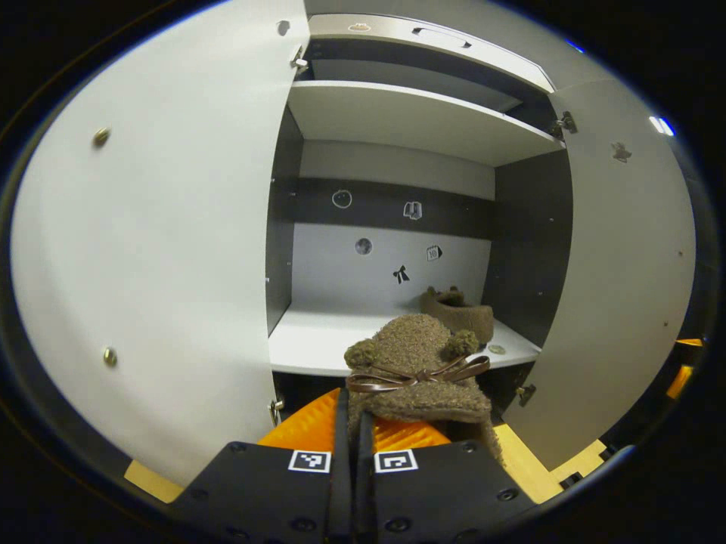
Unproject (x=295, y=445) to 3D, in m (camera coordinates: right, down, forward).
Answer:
(-0.027, 0.081, 0.072)

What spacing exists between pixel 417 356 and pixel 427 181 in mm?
492

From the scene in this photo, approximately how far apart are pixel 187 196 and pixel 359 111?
34.6 centimetres

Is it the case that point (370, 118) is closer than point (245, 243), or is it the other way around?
point (245, 243)

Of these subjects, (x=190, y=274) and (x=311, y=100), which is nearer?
(x=190, y=274)

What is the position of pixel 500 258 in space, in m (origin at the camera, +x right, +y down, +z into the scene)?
(0.334, -0.041, 0.520)

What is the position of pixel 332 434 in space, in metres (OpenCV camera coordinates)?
(-0.012, 0.080, 0.082)

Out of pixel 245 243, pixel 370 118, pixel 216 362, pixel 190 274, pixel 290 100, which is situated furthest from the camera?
pixel 370 118

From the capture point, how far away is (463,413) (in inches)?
3.63

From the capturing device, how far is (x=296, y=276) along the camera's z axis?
1.811ft

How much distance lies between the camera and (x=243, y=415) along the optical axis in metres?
0.19

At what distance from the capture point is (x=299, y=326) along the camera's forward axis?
426 millimetres

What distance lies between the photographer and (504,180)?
0.48 meters

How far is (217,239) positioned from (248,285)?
3.20 inches

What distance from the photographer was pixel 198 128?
0.09m

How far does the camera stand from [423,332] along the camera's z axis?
16.1 centimetres

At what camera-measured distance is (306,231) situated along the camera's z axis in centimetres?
53.3

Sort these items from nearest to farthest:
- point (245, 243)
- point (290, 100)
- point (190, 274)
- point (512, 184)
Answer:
point (190, 274), point (245, 243), point (290, 100), point (512, 184)

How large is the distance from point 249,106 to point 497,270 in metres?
0.60

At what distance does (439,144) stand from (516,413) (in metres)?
0.65

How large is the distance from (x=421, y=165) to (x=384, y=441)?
0.57m

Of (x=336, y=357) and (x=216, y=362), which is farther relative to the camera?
(x=336, y=357)

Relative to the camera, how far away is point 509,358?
13.09 inches
